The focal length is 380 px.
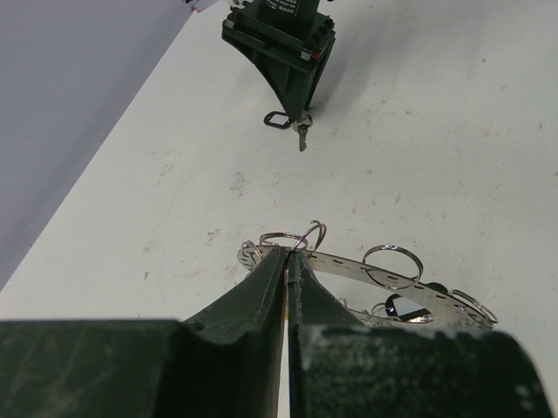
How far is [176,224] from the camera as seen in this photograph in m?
0.470

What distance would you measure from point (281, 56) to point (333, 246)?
0.194 m

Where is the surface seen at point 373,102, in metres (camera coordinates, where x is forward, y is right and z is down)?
(0.413, 0.105, -0.118)

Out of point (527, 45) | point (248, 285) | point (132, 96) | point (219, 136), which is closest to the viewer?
point (248, 285)

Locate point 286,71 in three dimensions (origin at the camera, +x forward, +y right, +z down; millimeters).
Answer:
(397, 8, -144)

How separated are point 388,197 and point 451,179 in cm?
5.6

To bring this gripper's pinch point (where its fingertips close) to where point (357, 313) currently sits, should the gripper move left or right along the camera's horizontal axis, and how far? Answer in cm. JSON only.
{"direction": "right", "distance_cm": 5.9}

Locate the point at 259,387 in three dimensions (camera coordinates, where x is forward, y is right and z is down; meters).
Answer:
(0.074, -0.004, 0.035)

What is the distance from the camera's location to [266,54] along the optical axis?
1.239ft

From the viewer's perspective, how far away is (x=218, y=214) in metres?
0.441

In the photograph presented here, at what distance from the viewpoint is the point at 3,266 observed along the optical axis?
622 mm

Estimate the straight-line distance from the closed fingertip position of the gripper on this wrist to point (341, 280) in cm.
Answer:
18.9

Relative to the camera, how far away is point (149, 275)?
0.446m

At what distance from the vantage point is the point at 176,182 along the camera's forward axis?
20.19 inches

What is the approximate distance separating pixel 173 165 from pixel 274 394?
0.470 metres

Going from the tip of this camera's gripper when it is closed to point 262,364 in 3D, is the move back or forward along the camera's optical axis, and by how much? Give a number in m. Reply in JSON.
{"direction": "back", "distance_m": 0.071}

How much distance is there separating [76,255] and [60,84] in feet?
0.992

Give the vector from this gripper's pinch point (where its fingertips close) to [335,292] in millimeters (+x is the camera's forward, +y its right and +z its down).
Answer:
(173, 45, 53)

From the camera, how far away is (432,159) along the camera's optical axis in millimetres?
340

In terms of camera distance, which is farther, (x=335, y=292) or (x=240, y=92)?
(x=240, y=92)

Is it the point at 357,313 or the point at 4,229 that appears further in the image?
the point at 4,229

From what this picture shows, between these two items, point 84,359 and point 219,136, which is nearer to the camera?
point 84,359

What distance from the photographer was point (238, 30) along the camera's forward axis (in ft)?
1.216

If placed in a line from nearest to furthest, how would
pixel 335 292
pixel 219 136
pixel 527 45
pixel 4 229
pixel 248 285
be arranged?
pixel 248 285 → pixel 335 292 → pixel 527 45 → pixel 219 136 → pixel 4 229

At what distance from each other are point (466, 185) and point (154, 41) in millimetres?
689

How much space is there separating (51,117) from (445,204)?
0.633 meters

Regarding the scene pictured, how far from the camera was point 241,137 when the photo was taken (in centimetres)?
49.4
